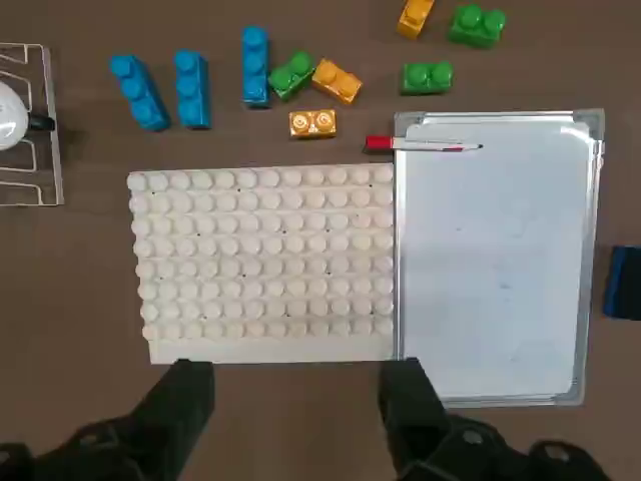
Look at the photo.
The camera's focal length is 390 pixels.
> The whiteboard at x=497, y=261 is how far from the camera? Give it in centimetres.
Approx. 56.7 cm.
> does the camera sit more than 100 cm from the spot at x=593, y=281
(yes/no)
No.
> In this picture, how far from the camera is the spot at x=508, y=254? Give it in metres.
Approx. 0.566 m.
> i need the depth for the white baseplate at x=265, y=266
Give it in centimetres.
Approx. 56.2 cm.
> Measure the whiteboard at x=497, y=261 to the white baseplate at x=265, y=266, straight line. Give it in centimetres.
Approx. 33.9 cm.
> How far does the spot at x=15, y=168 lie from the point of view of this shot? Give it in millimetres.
Approx. 571 mm.
